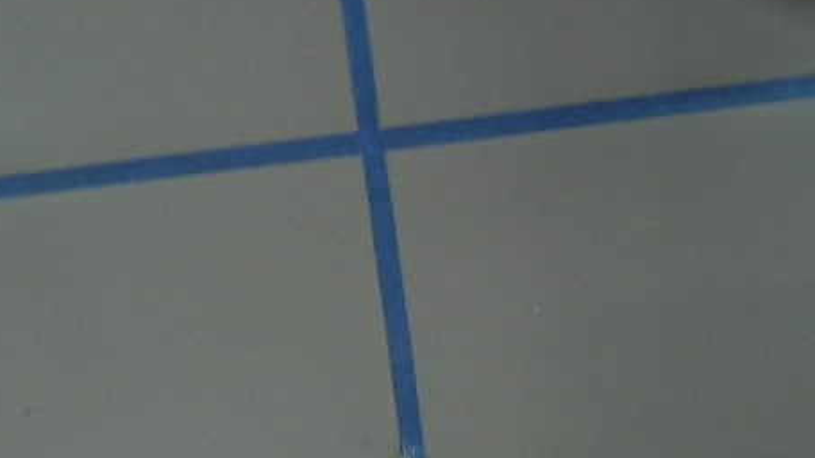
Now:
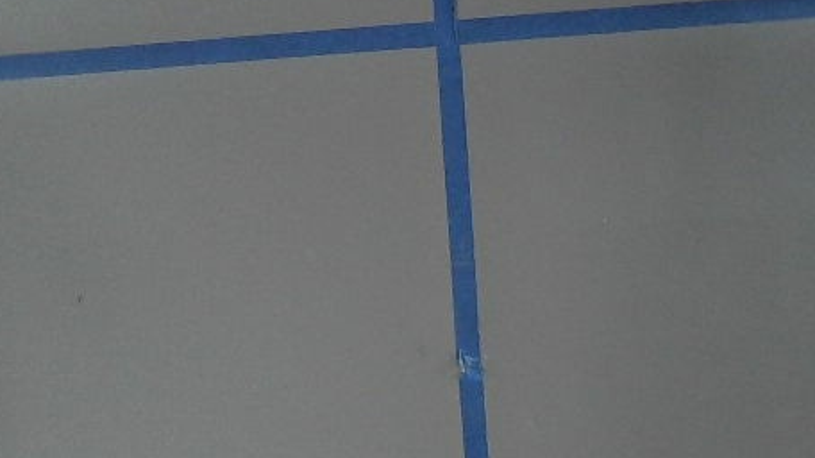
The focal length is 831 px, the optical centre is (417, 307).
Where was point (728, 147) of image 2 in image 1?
[648, 236]
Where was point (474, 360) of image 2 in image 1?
[418, 450]
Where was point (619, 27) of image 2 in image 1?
[537, 127]
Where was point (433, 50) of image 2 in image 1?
[359, 159]
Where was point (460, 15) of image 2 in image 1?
[382, 124]
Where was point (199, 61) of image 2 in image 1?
[133, 180]
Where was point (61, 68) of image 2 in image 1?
out of view
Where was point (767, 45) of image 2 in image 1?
[680, 137]
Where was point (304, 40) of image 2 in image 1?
[234, 154]
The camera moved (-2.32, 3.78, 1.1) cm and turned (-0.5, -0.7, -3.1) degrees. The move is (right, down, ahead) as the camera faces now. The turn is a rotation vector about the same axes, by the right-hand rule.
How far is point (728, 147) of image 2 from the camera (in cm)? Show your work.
Match in image 1: (648, 236)
Lens distortion: small
Without the rotation = (648, 236) rotated by (0.5, 0.7, 3.1) degrees = (663, 241)
Disparity in y = 241 - 147 = 94 px
Pixels from centre = 241 - 307 = -66 px
Depth = (focal length · move down - pixels from centre · move ahead) / disparity = (831 · 3.78 - (-66) · 1.1) / 94 = (3141.18 - (-72.6)) / 94 = 3213.78 / 94 = 34.2 cm
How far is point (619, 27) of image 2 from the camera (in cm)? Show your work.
Match in image 1: (537, 127)
Lens distortion: small
Without the rotation = (537, 127) rotated by (0.5, 0.7, 3.1) degrees = (557, 126)
Disparity in y = 126 - 27 = 99 px
Pixels from centre = 126 - 307 = -181 px
Depth = (focal length · move down - pixels from centre · move ahead) / disparity = (831 · 3.78 - (-181) · 1.1) / 99 = (3141.18 - (-199.1)) / 99 = 3340.28 / 99 = 33.7 cm
